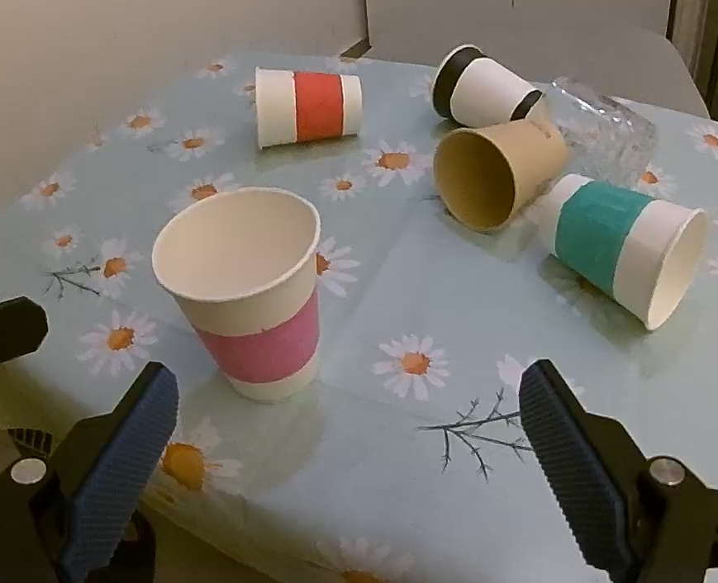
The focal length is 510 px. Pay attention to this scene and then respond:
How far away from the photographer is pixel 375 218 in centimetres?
36.2

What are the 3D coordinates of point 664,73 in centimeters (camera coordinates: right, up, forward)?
(47.4, 31.9, 62.3)

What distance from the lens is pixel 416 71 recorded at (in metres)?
0.541

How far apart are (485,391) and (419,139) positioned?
259mm

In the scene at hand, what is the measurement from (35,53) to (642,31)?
108.1 cm

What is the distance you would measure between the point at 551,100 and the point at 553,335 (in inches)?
7.67

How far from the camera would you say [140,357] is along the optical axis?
0.935 feet

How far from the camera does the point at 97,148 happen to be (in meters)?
0.487

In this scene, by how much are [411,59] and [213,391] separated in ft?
1.907

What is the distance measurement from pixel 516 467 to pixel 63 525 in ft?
0.666

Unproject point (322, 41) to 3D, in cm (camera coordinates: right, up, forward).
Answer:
(-10.9, 75.8, 141.2)

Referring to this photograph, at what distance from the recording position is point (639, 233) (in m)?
0.239

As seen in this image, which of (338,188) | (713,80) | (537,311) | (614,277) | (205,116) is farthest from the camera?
(713,80)

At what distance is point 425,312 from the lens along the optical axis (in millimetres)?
297

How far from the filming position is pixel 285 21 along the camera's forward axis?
1.213m

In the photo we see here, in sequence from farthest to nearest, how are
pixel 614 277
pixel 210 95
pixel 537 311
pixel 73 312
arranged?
pixel 210 95
pixel 73 312
pixel 537 311
pixel 614 277

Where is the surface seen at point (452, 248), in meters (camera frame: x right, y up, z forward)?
(0.062, 0.028, 0.333)

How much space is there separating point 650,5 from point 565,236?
1383 millimetres

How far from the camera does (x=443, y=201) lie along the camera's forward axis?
1.213ft

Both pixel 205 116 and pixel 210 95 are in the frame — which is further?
pixel 210 95

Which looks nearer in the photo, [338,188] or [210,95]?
[338,188]

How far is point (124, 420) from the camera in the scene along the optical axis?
9.0 cm
